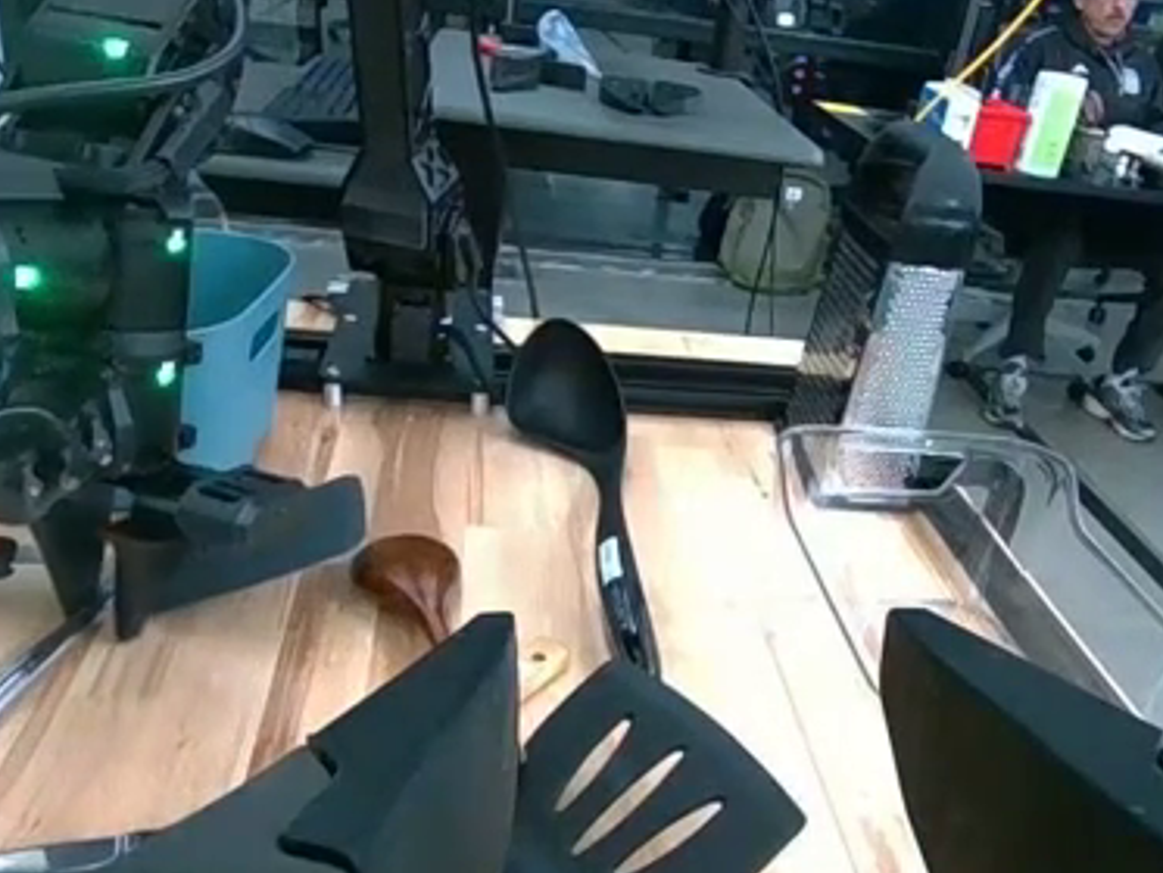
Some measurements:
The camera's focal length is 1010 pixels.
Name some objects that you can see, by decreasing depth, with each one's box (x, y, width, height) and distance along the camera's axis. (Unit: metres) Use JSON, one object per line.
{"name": "red container", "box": [970, 100, 62, 71], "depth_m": 2.483}
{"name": "black spoon", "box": [505, 318, 156, 359], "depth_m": 0.715}
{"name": "metal box grater", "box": [789, 209, 174, 274], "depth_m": 0.660}
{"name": "wooden spoon", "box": [352, 533, 215, 169], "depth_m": 0.545}

